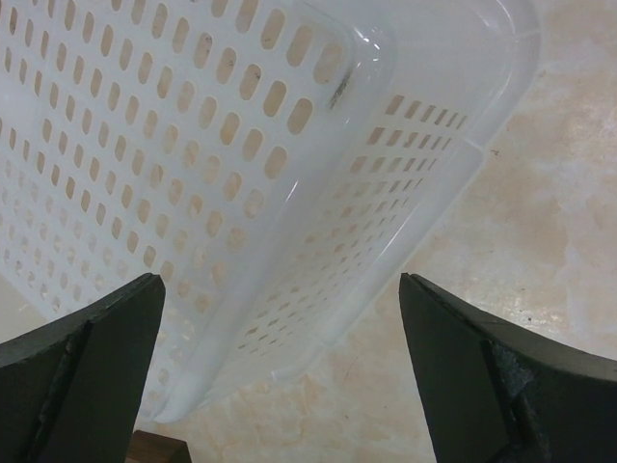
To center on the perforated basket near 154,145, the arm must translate left.
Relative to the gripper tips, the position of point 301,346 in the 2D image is lower.
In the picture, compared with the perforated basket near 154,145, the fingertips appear lower.
